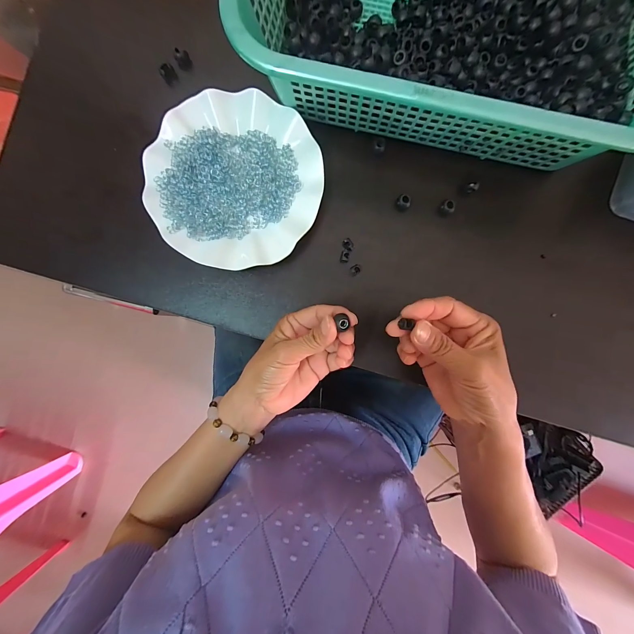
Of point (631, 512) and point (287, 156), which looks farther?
point (631, 512)

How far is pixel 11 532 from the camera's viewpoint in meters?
0.867

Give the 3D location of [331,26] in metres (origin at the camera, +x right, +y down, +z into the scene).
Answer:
(0.015, -0.296, 0.288)

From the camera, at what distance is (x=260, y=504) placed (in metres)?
0.229

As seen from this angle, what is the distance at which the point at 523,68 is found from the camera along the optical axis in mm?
295

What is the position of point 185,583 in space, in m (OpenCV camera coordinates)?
(-0.086, 0.174, 0.184)

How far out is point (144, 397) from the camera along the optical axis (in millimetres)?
1066

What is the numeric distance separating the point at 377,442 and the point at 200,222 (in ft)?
1.083

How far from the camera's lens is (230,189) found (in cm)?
30.6

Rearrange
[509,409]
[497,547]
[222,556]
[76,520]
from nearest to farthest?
[222,556] < [509,409] < [497,547] < [76,520]

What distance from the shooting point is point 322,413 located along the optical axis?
370 millimetres

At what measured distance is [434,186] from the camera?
319mm

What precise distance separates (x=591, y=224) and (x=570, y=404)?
0.650ft

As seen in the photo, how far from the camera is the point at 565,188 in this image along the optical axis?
30.7cm

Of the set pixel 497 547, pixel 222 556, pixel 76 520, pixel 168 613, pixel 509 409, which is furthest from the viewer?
pixel 76 520

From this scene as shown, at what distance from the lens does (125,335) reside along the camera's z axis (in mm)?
1028

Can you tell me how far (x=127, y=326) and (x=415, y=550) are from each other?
3.661ft

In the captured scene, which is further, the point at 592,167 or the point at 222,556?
the point at 592,167

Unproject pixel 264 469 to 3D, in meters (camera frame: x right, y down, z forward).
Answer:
(-0.051, 0.147, 0.272)

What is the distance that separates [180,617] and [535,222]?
17.77 inches

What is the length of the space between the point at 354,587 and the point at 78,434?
3.982 feet

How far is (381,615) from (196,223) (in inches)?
14.00

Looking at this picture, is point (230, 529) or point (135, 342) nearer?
point (230, 529)
